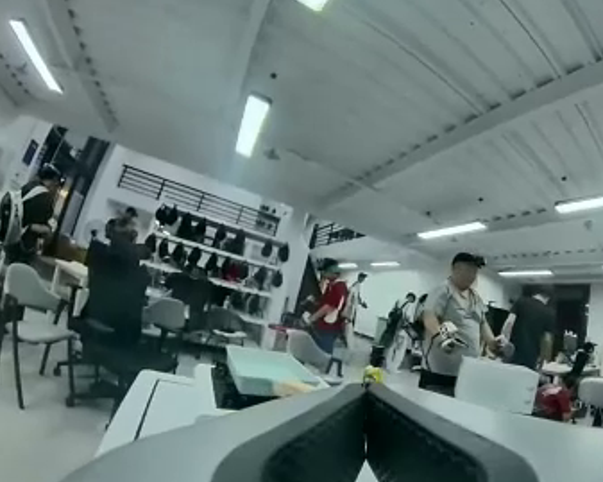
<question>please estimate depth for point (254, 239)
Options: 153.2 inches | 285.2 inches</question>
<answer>153.2 inches</answer>
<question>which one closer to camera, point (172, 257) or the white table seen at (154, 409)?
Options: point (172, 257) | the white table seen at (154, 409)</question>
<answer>the white table seen at (154, 409)</answer>
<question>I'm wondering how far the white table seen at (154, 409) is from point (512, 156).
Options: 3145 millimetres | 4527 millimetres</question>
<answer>3145 millimetres</answer>
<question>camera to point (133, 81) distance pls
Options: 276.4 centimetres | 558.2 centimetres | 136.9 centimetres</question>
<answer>276.4 centimetres</answer>
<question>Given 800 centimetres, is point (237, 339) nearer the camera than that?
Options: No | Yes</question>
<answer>Yes</answer>
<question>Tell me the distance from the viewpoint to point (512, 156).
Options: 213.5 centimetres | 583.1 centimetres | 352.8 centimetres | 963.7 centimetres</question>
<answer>213.5 centimetres</answer>
